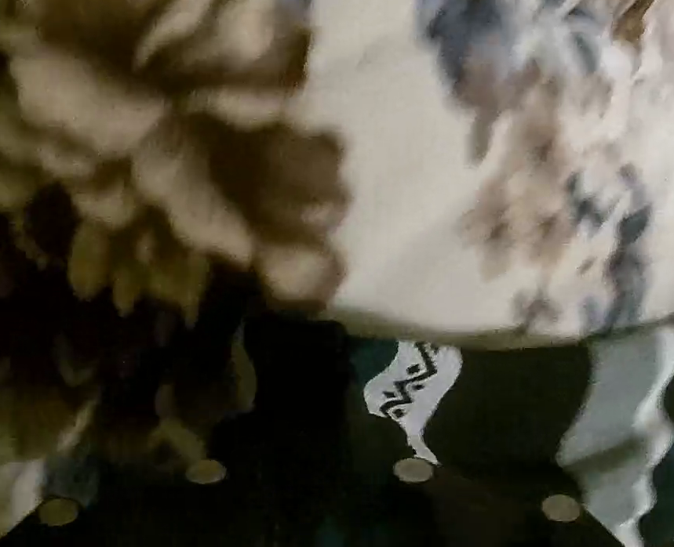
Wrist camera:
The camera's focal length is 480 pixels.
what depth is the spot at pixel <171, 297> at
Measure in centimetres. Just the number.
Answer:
16
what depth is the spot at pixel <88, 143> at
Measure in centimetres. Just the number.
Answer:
14
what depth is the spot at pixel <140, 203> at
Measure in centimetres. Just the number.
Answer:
15
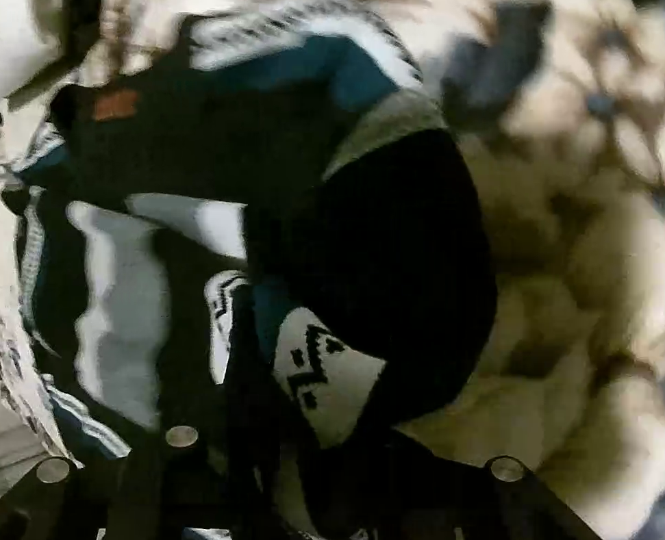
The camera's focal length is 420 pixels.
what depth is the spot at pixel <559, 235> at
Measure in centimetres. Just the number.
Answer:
13
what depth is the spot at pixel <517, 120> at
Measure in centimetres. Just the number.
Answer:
13
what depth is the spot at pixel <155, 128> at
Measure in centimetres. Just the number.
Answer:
21
